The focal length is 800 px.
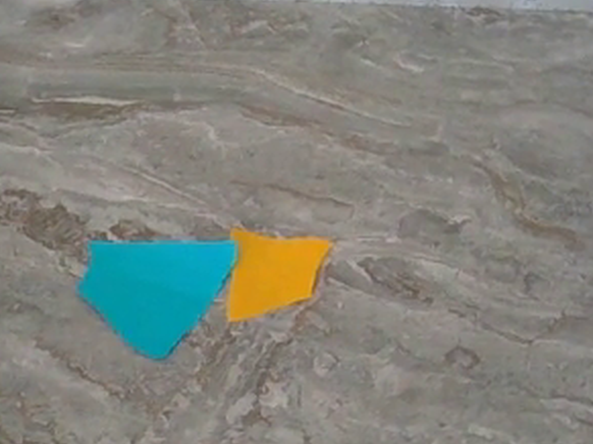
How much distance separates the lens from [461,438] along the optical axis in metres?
0.344

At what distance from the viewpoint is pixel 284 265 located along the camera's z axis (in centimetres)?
40.0

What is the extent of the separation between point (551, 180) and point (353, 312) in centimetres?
13.8

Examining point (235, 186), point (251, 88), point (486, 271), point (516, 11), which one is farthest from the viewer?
point (516, 11)

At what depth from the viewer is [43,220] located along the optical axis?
417 millimetres

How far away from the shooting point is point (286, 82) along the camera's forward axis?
0.491m

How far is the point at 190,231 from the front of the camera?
0.414m

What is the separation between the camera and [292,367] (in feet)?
1.193

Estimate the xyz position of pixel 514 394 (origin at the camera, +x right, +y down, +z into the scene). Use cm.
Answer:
(9.5, 7.6, 35.9)

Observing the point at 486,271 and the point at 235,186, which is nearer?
the point at 486,271

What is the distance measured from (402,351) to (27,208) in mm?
213

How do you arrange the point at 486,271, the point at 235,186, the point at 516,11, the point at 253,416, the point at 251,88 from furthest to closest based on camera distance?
the point at 516,11, the point at 251,88, the point at 235,186, the point at 486,271, the point at 253,416

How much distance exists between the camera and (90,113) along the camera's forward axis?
472mm

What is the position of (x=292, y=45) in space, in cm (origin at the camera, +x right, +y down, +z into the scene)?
(-0.4, -11.1, 51.4)

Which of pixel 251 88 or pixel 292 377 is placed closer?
pixel 292 377

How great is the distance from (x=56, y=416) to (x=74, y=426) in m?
0.011

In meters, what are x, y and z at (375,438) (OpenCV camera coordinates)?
(0.033, 0.093, 0.343)

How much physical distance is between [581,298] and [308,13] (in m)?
0.258

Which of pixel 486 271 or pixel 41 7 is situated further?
pixel 41 7

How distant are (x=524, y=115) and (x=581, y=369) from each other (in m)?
0.166

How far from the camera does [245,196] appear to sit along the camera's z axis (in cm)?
43.1

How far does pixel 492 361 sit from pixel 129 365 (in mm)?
165

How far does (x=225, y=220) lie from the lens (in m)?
0.419
